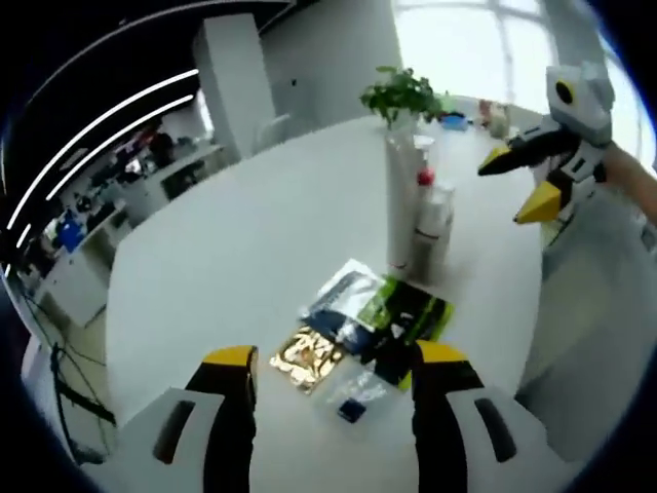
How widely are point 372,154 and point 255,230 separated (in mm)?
480

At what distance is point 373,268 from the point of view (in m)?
0.305

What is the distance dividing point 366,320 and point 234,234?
0.342 metres

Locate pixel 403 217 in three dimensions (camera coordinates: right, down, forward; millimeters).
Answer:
(71, -29, 211)

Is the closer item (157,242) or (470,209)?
(470,209)

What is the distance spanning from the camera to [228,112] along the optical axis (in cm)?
207.8

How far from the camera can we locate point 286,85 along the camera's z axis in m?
2.713

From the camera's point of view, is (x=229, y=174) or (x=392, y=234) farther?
(x=229, y=174)

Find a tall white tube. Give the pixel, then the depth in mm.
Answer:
[401, 206], 203 mm

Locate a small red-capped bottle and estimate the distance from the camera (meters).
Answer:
(431, 216), 0.205 meters

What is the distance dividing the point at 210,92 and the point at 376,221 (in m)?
2.968

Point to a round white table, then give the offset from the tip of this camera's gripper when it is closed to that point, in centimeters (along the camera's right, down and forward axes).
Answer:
(225, 256), offset (-20.7, -3.0, 26.4)

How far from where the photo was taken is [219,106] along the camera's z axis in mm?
2037

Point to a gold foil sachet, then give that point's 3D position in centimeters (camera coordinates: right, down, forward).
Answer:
(306, 357), at (-3.0, 12.4, 21.8)

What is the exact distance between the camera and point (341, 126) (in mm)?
1208

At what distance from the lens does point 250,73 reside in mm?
2011

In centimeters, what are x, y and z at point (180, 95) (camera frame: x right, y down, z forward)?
(-351.8, -346.2, 314.8)

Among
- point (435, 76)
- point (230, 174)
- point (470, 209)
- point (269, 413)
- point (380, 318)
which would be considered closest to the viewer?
point (269, 413)

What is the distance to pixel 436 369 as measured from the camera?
7.6cm

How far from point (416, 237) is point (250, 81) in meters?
3.029

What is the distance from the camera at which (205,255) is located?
40.4cm
